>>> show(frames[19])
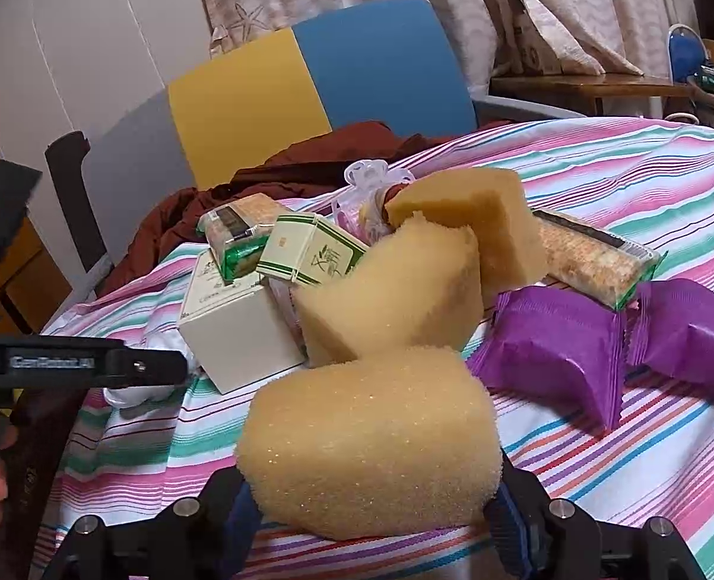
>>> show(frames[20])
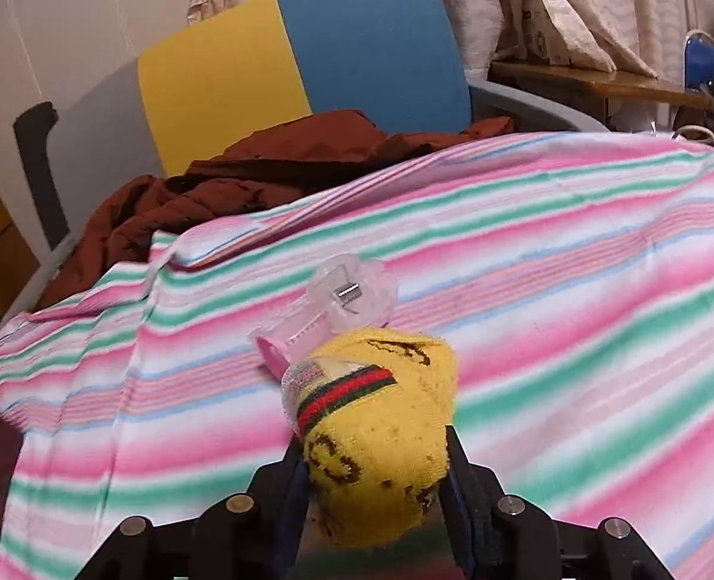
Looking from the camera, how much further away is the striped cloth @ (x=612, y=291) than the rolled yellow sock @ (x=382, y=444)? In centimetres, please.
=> 8.6
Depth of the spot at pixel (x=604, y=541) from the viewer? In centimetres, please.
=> 5.2
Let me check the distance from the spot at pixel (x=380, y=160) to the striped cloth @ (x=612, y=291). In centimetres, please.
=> 26.6
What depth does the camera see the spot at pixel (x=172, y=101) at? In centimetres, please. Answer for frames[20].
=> 70.7
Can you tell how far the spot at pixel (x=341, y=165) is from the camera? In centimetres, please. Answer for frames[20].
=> 37.7
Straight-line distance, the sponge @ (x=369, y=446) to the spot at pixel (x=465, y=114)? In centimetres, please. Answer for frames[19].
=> 96.7
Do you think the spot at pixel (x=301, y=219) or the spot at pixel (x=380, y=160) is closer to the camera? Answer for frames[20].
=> spot at pixel (x=301, y=219)
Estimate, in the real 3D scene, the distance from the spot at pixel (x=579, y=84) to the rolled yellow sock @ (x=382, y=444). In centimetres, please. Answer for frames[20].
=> 86.7
